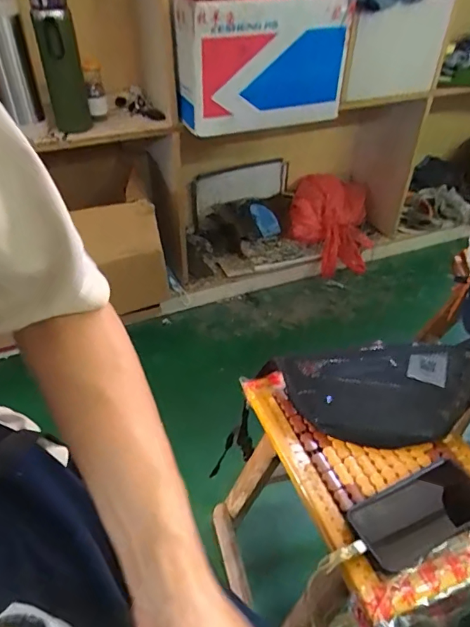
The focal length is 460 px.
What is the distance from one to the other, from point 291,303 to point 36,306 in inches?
51.97

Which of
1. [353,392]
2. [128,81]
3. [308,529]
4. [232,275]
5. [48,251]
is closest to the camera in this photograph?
[48,251]

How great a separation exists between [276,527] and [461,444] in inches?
20.13

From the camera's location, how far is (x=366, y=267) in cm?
172.4

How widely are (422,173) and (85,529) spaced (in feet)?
6.170

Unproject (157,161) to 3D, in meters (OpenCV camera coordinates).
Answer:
(-0.225, -0.440, 1.350)

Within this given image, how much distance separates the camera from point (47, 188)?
1.009 ft

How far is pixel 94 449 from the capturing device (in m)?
0.313

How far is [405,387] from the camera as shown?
0.647m

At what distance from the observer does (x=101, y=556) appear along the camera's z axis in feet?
1.237

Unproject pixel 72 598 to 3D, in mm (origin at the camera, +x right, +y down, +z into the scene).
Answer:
(-128, 225, 360)

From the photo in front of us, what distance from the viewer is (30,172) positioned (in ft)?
0.985

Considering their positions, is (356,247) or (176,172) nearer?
(176,172)

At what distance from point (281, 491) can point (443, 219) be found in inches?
50.52

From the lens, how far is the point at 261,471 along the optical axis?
812mm

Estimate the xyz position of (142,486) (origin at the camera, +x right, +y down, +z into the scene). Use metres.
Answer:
(-0.060, 0.113, 0.298)

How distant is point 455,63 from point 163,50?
3.671 feet

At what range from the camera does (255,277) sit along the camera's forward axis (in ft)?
5.295

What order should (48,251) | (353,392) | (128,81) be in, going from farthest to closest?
1. (128,81)
2. (353,392)
3. (48,251)

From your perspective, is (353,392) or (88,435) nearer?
(88,435)

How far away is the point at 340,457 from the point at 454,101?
4.583 ft

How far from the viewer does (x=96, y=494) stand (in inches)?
12.39
